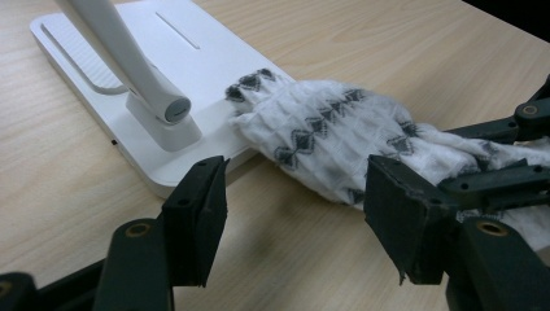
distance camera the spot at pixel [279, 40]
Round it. 26cm
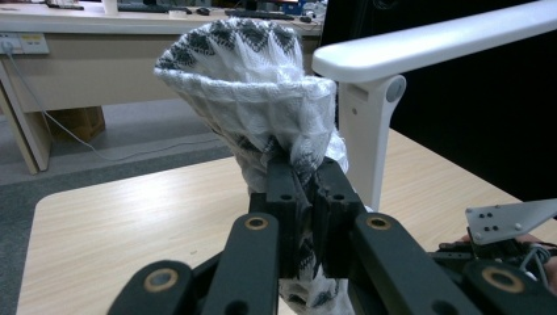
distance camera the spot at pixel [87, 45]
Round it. 129cm
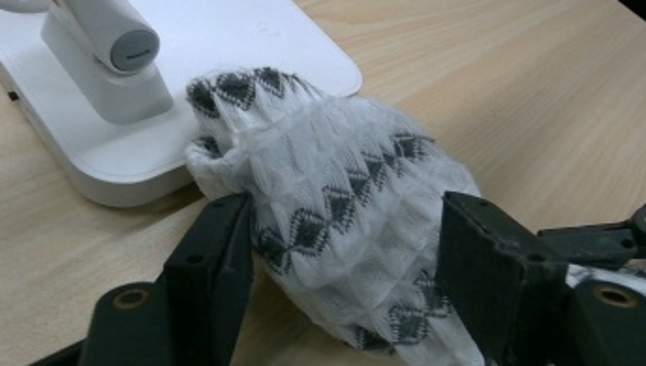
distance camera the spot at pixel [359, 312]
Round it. 11cm
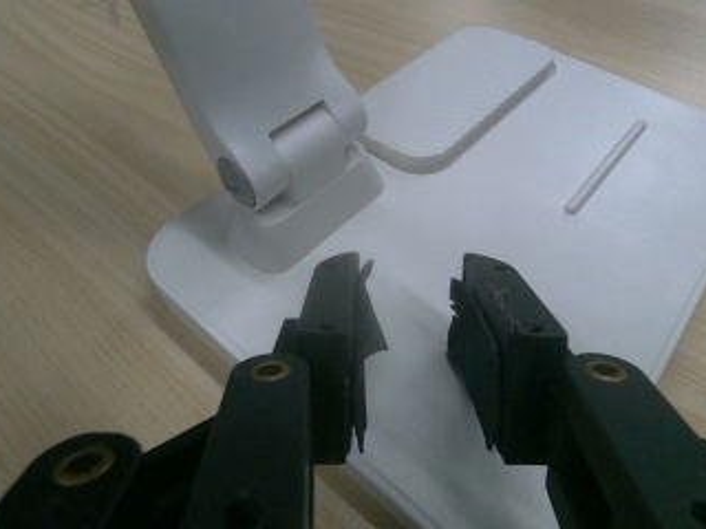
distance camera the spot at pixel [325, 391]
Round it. 7cm
